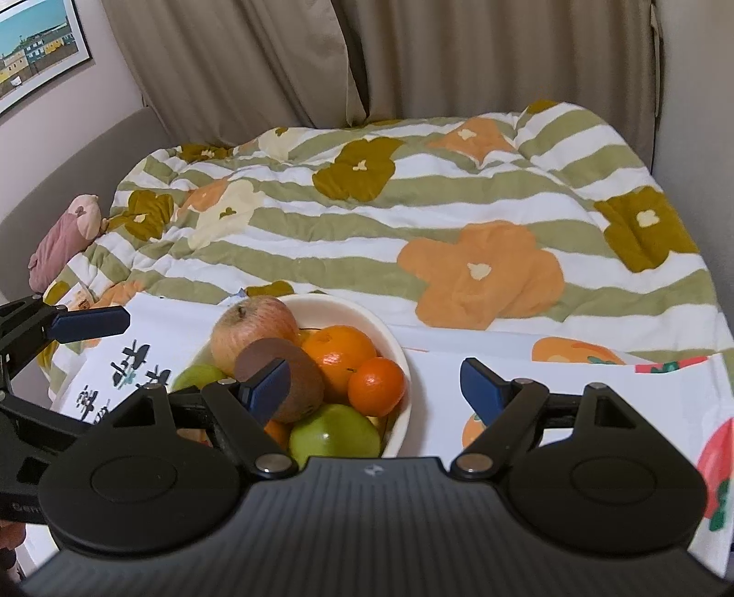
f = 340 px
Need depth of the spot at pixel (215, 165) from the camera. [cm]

122.2

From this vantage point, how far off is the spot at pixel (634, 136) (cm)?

84.7

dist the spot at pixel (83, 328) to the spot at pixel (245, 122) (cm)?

147.7

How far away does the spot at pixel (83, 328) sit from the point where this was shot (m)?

0.142

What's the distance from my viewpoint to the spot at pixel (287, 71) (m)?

1.049

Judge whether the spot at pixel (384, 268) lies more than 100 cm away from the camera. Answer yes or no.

no

